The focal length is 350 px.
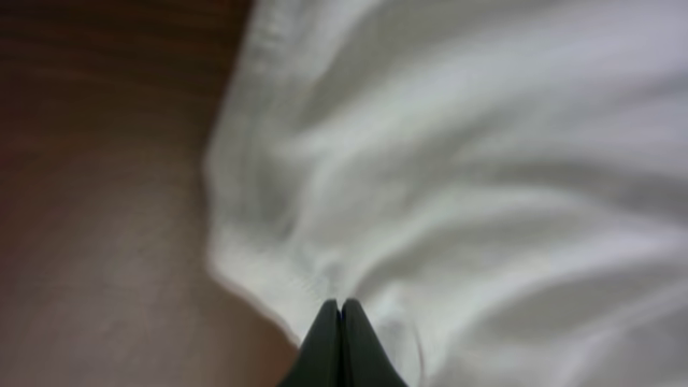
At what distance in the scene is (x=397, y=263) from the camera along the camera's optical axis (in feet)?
0.41

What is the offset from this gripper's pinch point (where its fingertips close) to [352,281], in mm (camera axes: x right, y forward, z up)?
(3, 33, 2)

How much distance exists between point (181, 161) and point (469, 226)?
0.10 metres

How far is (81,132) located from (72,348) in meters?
0.11

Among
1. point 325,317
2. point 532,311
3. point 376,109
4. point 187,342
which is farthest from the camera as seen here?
point 187,342

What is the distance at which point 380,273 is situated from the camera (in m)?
0.13

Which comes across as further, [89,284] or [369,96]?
[89,284]

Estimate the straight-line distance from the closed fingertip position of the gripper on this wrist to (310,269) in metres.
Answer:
0.04

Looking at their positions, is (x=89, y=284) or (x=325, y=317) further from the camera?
(x=89, y=284)

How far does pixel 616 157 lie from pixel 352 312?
3.58 inches

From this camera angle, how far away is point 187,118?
0.345 ft

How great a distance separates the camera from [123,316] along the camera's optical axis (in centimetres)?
14.6

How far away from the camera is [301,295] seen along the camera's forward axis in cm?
13.4

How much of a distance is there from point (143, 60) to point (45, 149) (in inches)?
1.90

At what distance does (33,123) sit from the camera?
108 mm

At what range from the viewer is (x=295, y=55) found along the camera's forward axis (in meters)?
0.10

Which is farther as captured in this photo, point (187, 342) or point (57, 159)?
point (187, 342)

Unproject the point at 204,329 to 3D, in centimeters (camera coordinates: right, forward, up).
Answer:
(-6.0, 14.8, -5.8)

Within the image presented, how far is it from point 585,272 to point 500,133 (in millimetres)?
63

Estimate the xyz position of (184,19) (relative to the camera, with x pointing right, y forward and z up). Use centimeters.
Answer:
(-4.3, 9.3, 4.7)

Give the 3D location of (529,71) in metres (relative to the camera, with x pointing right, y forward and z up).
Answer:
(0.050, 0.094, 0.034)

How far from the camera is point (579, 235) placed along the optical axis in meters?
0.12

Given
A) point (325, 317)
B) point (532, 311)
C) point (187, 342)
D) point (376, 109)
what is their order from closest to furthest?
point (325, 317) < point (376, 109) < point (532, 311) < point (187, 342)

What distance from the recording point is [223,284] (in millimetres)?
136

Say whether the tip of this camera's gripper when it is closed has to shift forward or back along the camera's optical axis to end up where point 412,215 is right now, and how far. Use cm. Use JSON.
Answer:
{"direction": "forward", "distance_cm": 2.0}

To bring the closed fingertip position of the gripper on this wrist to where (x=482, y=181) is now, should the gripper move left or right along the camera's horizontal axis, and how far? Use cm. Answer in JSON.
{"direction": "right", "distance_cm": 4.4}

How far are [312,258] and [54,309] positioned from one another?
115 mm
